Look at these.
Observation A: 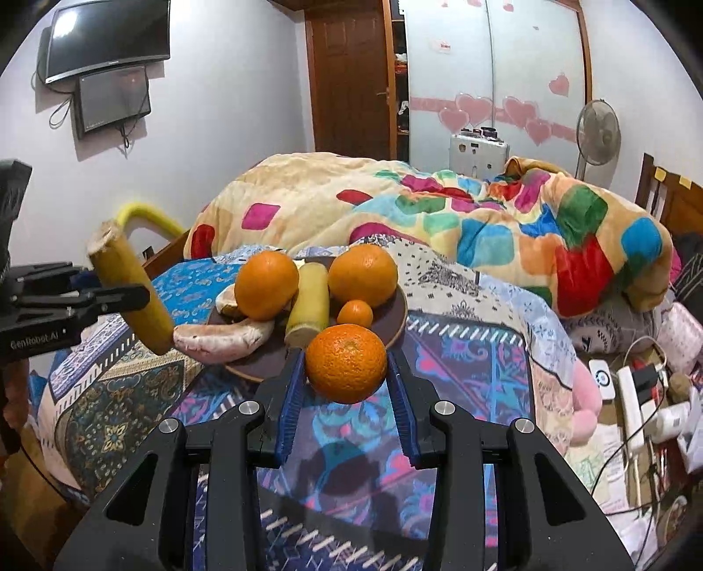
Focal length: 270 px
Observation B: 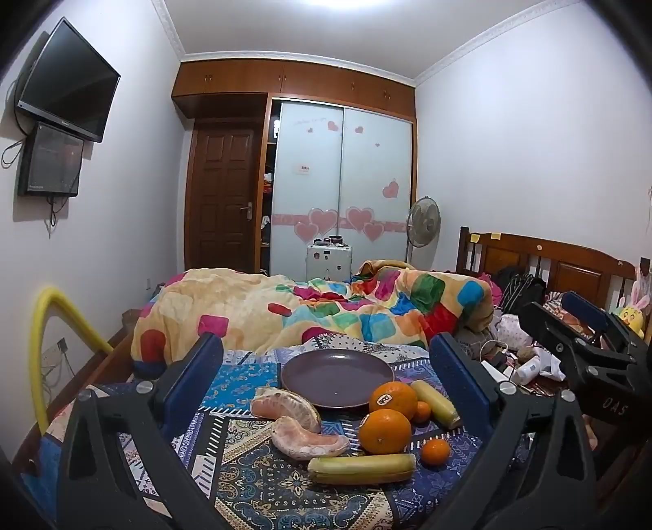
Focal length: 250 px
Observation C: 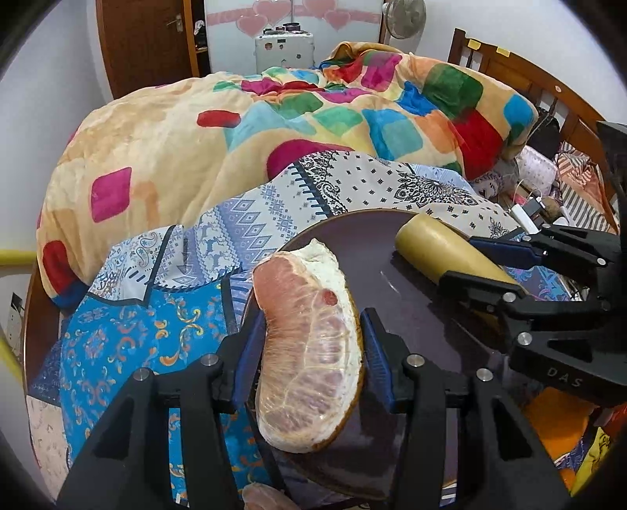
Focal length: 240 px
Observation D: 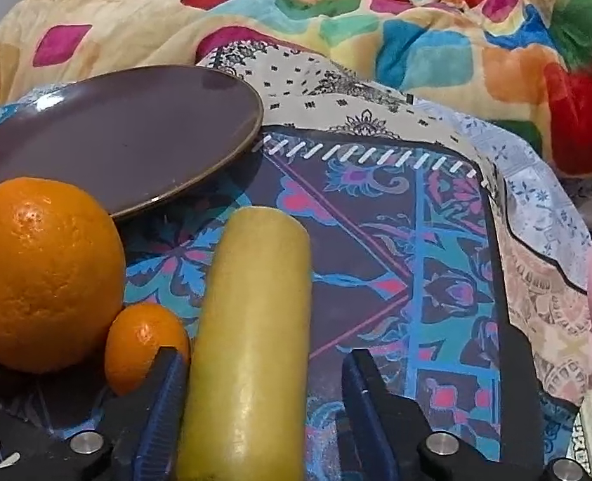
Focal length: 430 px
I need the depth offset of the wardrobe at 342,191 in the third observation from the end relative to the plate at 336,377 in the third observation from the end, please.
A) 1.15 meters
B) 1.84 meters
B)
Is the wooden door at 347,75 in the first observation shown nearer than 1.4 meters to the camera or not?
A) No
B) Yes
A)
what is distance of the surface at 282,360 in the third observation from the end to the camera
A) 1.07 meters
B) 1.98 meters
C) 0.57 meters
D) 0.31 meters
C)
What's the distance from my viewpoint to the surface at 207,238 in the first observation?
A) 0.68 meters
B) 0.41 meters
A)
